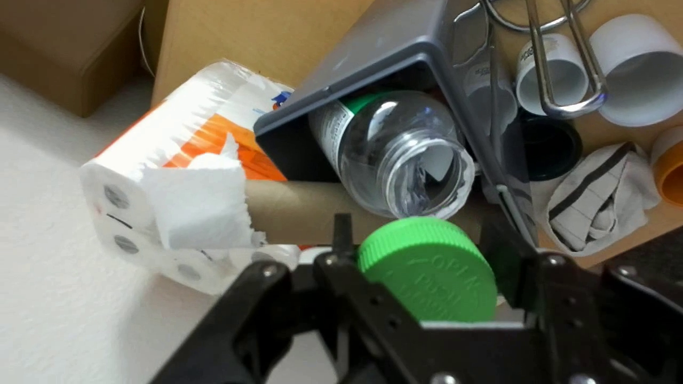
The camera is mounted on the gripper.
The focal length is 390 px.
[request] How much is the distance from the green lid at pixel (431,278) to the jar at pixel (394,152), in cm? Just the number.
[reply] 8.9
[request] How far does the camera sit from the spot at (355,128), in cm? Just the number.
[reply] 23.3
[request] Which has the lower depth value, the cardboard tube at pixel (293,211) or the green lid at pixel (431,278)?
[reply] green lid
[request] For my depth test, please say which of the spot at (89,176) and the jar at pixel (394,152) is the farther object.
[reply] spot at (89,176)
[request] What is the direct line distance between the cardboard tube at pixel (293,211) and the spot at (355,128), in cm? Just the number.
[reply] 6.8
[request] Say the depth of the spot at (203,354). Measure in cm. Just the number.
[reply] 8.4
